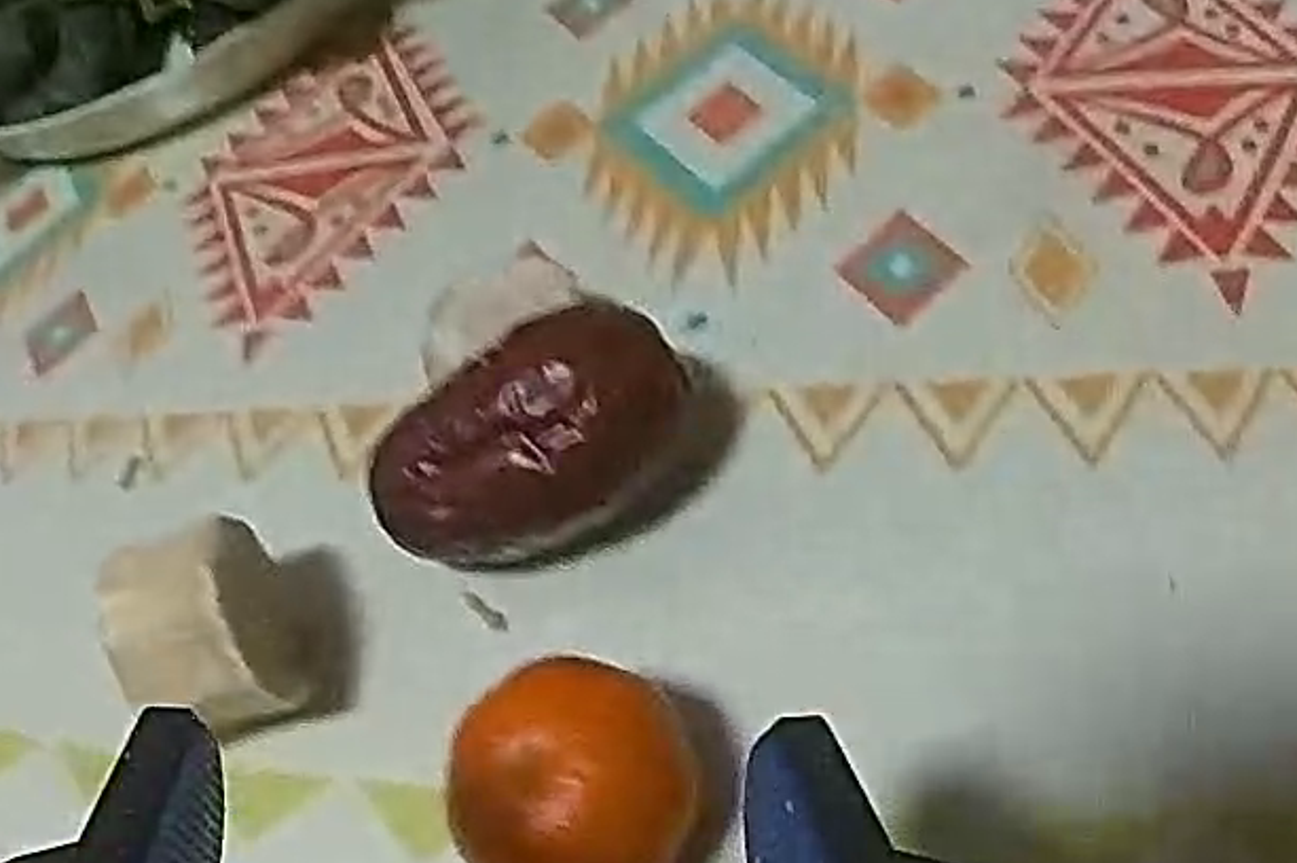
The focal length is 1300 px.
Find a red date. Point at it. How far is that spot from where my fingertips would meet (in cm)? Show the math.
Where the fingertips would meet: at (485, 761), depth ~ 12.9 cm
Red date: at (530, 432), depth ~ 18.8 cm
Forward = object depth - fingertip depth = 18.8 - 12.9 = 5.9 cm
Right of the fingertips ~ 0.7 cm
Down from the fingertips ~ -3.2 cm
Straight-line distance = sqrt(forward**2 + right**2 + down**2) = sqrt(5.9**2 + 0.7**2 + (-3.2)**2) = 6.7 cm
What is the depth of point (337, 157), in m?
0.291
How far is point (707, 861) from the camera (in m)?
0.166
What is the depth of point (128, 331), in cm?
28.1
